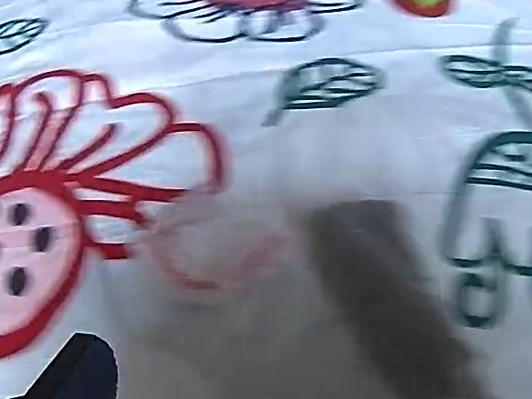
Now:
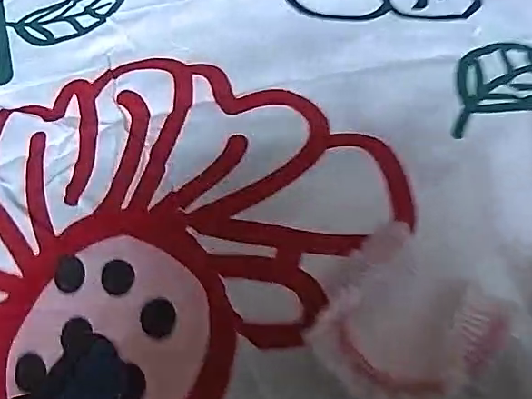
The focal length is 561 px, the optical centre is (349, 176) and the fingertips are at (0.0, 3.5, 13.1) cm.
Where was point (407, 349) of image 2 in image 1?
[201, 262]
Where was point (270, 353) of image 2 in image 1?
[112, 261]
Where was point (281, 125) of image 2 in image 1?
[144, 117]
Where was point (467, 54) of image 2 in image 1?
[294, 67]
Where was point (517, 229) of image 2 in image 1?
[301, 190]
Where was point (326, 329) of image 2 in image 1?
[151, 247]
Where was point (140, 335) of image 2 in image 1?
[30, 250]
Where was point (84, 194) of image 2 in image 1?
[4, 161]
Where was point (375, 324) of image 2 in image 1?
[183, 246]
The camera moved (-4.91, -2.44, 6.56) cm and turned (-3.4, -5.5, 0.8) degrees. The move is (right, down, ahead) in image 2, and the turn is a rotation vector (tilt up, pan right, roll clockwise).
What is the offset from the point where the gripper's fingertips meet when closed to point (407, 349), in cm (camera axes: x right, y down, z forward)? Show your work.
Same point in image 1: (201, 262)
Lens distortion: small
With the camera's turn undone = (201, 262) rotated by (3.4, 5.5, -0.8) degrees = (259, 228)
Parallax in x = 259 - 407 = -148 px
Pixels from centre = 259 - 349 = -90 px
Depth = (focal length * move right - pixels from centre * move ahead) / parallax = (561 * (-4.91) - (-90) * 6.56) / (-148) = (-2754.51 - (-590.4)) / (-148) = -2164.11 / (-148) = 14.6 cm
Right of the camera ≈ 1.6 cm
Down from the camera ≈ 4.7 cm
From the fingertips = (right, down, depth) - fingertips = (1.6, 4.7, 14.6) - (0.0, 3.5, 13.1) = (1.6, 1.2, 1.5) cm
Between the fingers? maybe
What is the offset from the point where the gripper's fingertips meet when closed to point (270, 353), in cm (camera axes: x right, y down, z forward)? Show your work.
Same point in image 1: (112, 261)
Lens distortion: large, but it has little effect on this depth
With the camera's turn undone = (112, 261) rotated by (3.4, 5.5, -0.8) degrees = (176, 228)
Parallax in y = 228 - 353 = -125 px
Pixels from centre = 228 - 176 = 52 px
Depth = (focal length * move down - pixels from centre * move ahead) / parallax = (561 * (-2.44) - 52 * 6.56) / (-125) = (-1368.84 - 341.12) / (-125) = -1709.96 / (-125) = 13.7 cm
Right of the camera ≈ -2.0 cm
Down from the camera ≈ 4.5 cm
From the fingertips = (right, down, depth) - fingertips = (-2.0, 4.5, 13.7) - (0.0, 3.5, 13.1) = (-2.0, 1.0, 0.6) cm
Between the fingers? maybe
